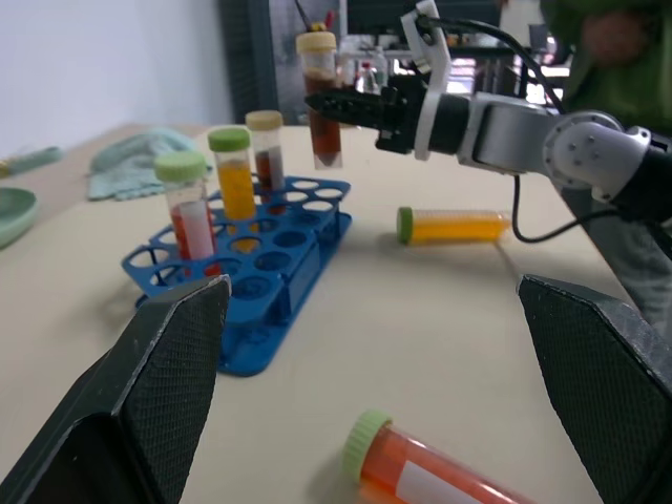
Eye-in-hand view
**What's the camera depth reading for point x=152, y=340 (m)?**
0.065 m

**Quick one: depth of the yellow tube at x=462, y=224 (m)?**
0.405 m

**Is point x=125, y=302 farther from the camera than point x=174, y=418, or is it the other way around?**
point x=125, y=302

